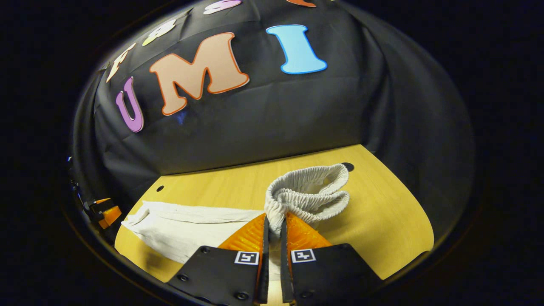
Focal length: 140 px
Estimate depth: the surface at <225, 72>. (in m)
0.406
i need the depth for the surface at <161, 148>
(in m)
0.562
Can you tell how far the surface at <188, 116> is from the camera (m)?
0.501
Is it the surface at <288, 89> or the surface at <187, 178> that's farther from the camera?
surface at <187, 178>
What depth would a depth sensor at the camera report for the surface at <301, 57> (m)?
0.375
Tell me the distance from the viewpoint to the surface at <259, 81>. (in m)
0.441
